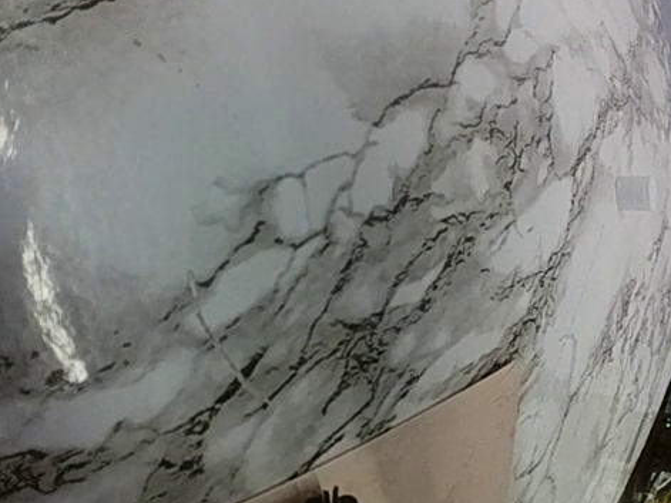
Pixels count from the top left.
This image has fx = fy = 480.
<question>From the camera's point of view, is the spot at pixel <217, 164> or the spot at pixel <658, 59> farther away?</question>
<answer>Farther: the spot at pixel <658, 59></answer>
<question>Tell me how far into the scene the spot at pixel <43, 329> sits, measured from the camera. (in m)</question>
<answer>Looks like 0.061 m.</answer>
<question>If I'm looking through this camera, how far away is the spot at pixel <519, 144> (m)?</question>
<answer>I'd estimate 0.151 m.</answer>
<question>How far into the scene is the spot at pixel <267, 255>, counting from the camera (m)?</question>
<answer>The camera is 0.087 m from the spot at pixel <267, 255>.</answer>
